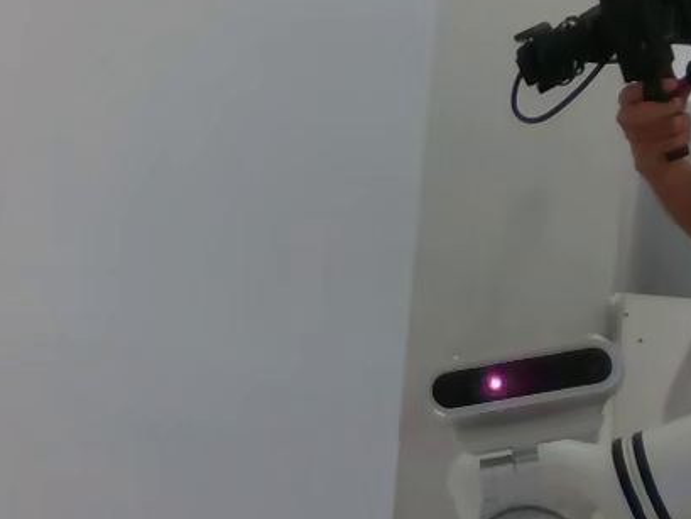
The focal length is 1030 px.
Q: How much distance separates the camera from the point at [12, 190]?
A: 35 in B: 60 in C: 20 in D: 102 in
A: A
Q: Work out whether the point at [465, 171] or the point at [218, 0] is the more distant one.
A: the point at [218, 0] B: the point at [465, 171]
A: B
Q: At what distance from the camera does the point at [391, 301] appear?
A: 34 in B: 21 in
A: A
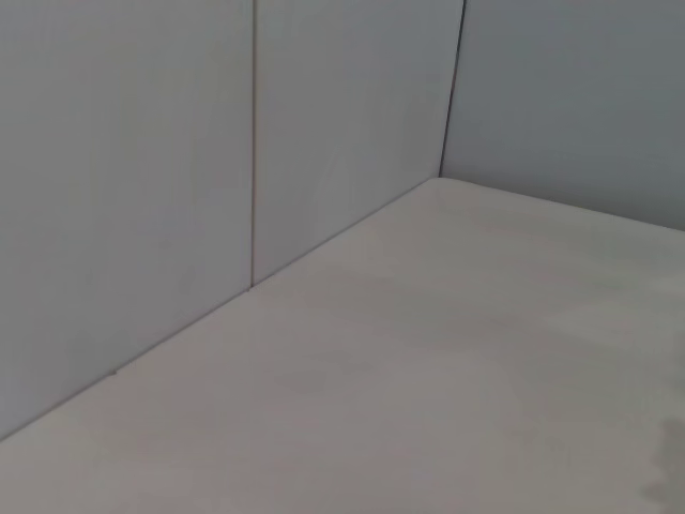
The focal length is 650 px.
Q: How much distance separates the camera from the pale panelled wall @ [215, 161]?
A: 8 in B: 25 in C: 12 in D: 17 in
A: D
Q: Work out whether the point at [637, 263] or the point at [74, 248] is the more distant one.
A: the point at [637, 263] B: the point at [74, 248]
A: A
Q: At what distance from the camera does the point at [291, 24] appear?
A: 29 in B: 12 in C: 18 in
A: C
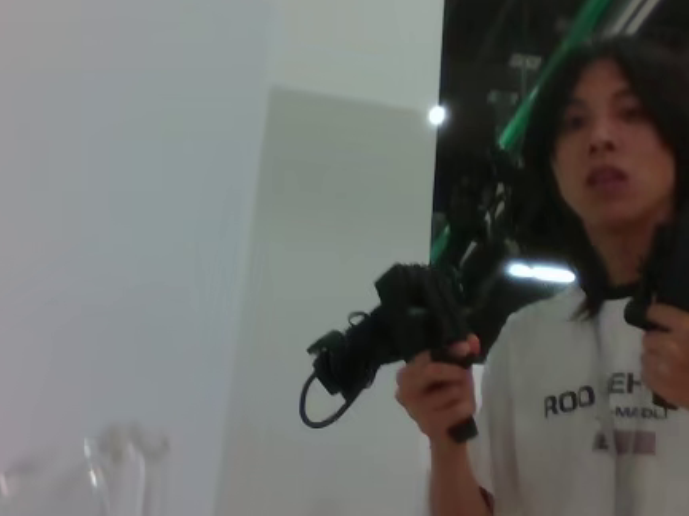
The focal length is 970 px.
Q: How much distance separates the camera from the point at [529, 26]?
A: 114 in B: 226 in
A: B
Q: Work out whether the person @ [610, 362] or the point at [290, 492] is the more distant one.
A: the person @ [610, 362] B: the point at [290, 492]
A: B
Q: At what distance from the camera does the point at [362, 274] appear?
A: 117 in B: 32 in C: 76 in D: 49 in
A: C
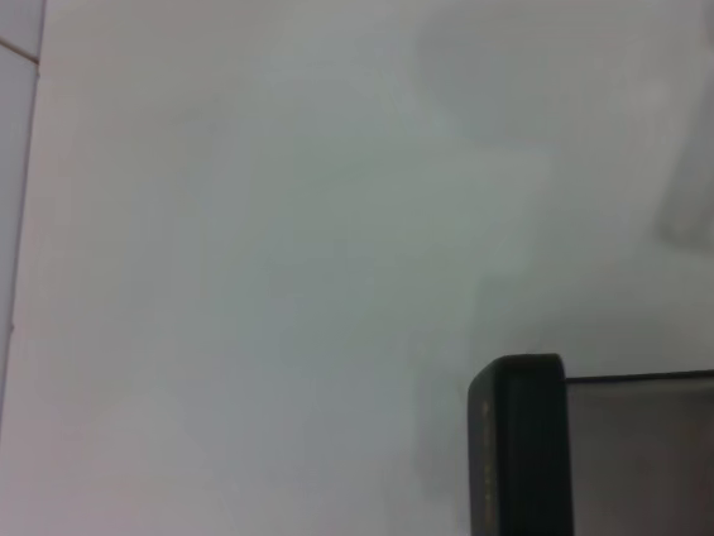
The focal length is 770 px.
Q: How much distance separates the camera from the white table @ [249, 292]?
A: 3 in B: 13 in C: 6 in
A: B
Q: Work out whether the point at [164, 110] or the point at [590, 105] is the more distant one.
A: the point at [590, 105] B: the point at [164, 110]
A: B
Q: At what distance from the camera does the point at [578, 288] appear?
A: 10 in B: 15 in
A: A
